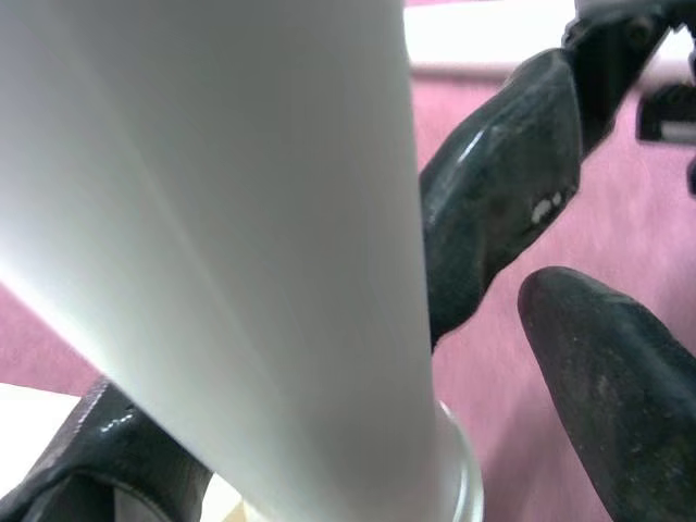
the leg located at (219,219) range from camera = 0.056 metres
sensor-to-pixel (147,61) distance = 0.049 metres
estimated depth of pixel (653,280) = 0.253 metres
